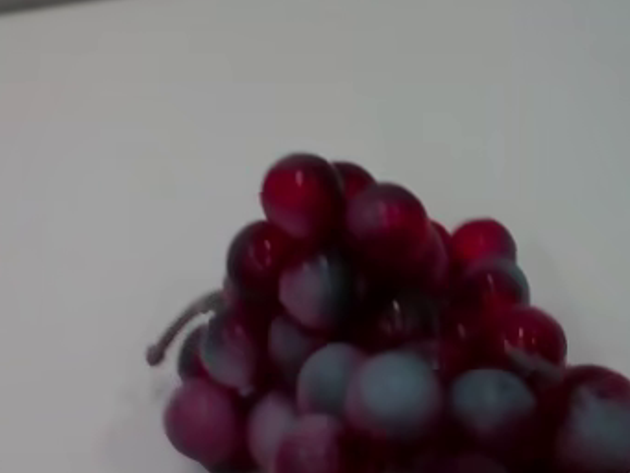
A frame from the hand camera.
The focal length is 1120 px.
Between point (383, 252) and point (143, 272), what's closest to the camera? Point (383, 252)
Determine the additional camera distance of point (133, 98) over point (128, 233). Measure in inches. Approximately 2.2 inches
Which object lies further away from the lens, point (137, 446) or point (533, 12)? Point (533, 12)
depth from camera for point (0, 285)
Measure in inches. Approximately 13.7 inches
